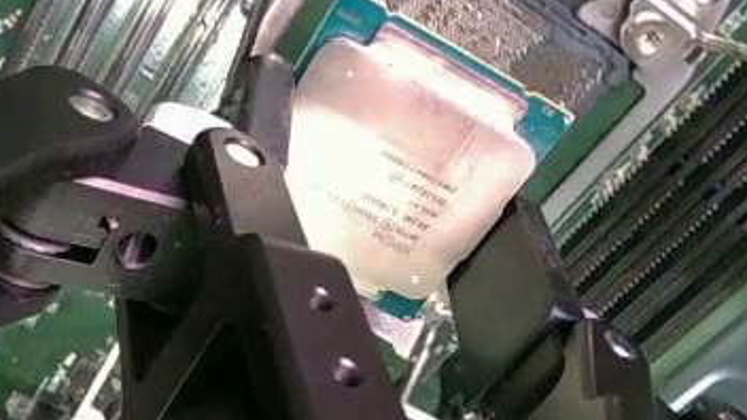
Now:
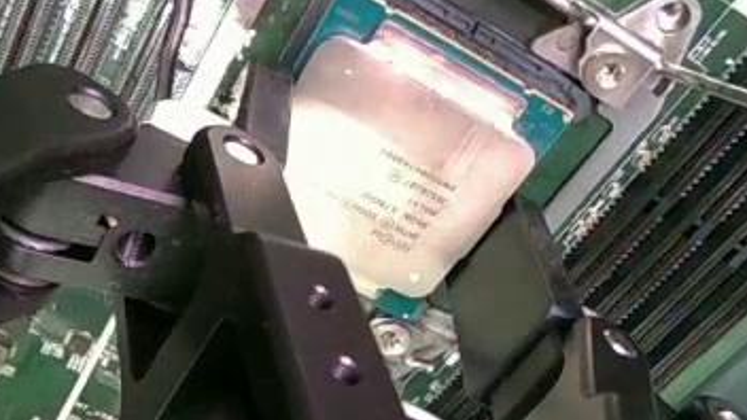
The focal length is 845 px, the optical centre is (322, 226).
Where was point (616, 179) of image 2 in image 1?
[644, 142]
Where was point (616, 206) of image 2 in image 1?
[643, 168]
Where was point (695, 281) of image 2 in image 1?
[709, 242]
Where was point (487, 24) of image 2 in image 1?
out of view
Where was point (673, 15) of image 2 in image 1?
out of view
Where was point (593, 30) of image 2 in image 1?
out of view
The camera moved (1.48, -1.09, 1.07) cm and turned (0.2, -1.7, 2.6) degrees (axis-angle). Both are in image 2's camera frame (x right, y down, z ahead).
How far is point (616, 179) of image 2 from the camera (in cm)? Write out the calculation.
Match in image 1: (644, 142)
Lens distortion: small
With the camera's turn undone = (644, 142) rotated by (-0.2, 1.7, -2.6) degrees = (669, 129)
Shift in x = 669 - 616 = 53 px
Pixels from centre = 669 - 322 = 347 px
Depth = (focal length × move right - pixels from centre × move ahead) / shift = (845 × 1.48 - 347 × 1.07) / 53 = (1250.6 - 371.29) / 53 = 879.31 / 53 = 16.6 cm
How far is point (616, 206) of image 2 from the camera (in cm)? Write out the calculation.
Match in image 1: (643, 168)
Lens distortion: small
With the camera's turn undone = (643, 168) rotated by (-0.2, 1.7, -2.6) degrees = (669, 155)
Shift in x = 669 - 616 = 53 px
Pixels from centre = 669 - 322 = 347 px
Depth = (focal length × move right - pixels from centre × move ahead) / shift = (845 × 1.48 - 347 × 1.07) / 53 = (1250.6 - 371.29) / 53 = 879.31 / 53 = 16.6 cm
